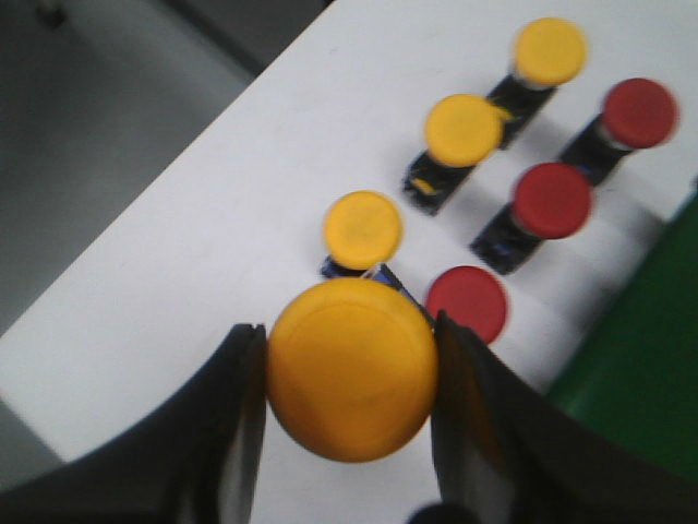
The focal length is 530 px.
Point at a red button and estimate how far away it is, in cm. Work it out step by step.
Position in the image: (466, 292)
Opposite edges: (434, 281), (505, 316)
Size in pixels = sqrt((505 - 434)^2 + (316 - 281)^2) = 79 px
Real size: about 3.5 cm
Depth = focal length * real size / size in pixels = 530 * 3.5 / 79 = 23.5 cm
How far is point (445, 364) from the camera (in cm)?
11.7
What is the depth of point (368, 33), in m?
0.364
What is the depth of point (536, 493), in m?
0.069
